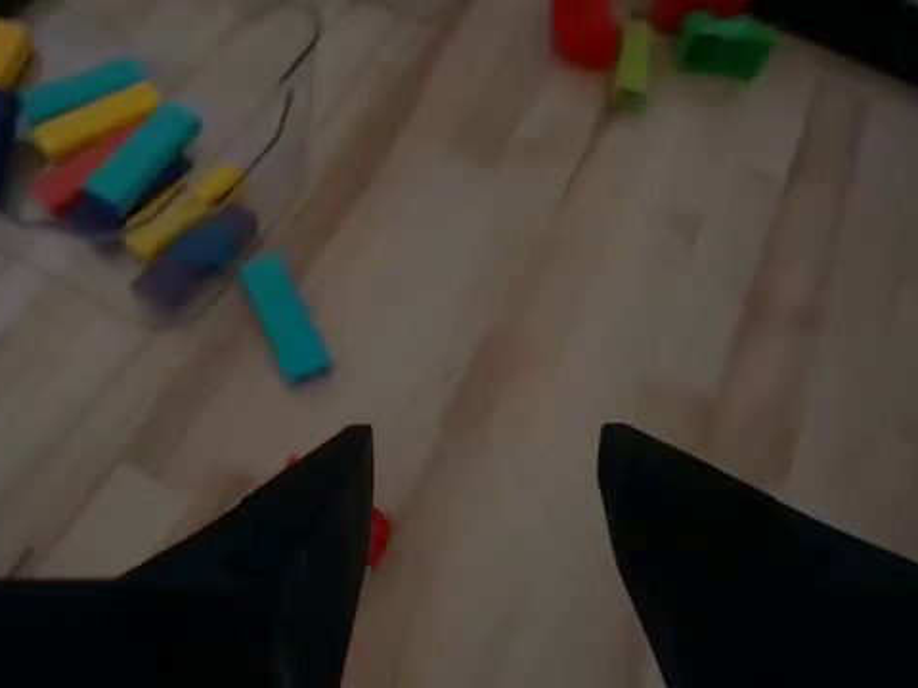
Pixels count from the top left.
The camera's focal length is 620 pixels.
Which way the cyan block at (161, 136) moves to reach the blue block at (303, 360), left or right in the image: right.
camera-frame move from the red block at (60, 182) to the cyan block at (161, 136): 5.4 centimetres to the right, 2.7 centimetres up and 0.6 centimetres forward
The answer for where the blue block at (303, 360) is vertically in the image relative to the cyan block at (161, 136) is down.
